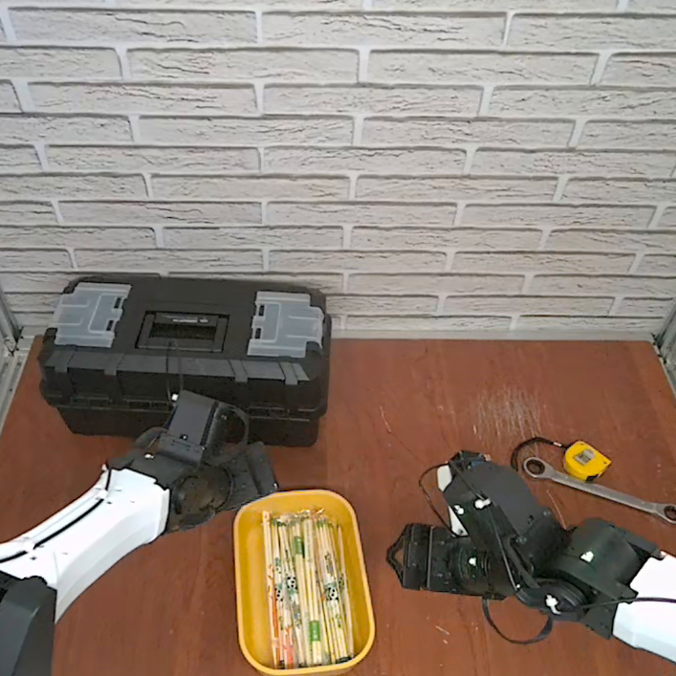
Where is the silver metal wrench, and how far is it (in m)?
(536, 467), 1.053 m
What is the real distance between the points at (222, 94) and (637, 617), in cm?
80.1
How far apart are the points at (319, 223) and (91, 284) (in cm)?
36.8
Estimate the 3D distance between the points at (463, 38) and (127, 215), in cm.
54.9
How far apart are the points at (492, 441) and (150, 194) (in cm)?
65.5
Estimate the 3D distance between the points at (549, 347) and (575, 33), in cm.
51.2
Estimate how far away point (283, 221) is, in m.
1.095
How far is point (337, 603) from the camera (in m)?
0.888
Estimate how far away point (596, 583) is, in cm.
53.0
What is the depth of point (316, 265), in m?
1.162
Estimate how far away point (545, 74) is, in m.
0.914
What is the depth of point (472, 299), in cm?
121.5
